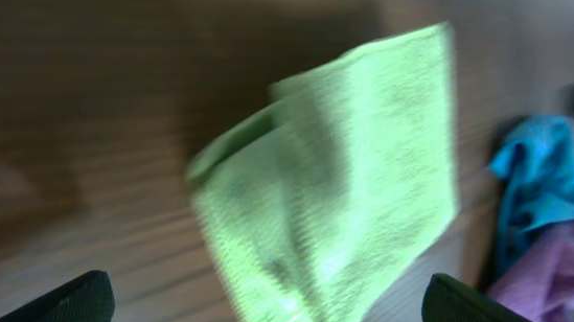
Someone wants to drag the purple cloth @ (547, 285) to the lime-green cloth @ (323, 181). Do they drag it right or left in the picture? left
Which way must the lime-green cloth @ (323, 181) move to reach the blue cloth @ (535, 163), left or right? right
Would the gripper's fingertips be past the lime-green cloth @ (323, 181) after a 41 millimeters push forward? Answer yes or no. No
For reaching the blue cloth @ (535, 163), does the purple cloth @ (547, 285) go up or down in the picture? up
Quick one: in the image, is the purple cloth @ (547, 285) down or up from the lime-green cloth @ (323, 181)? down
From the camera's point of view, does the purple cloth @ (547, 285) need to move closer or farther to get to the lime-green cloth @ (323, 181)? closer
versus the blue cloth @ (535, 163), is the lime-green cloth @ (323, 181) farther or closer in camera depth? closer
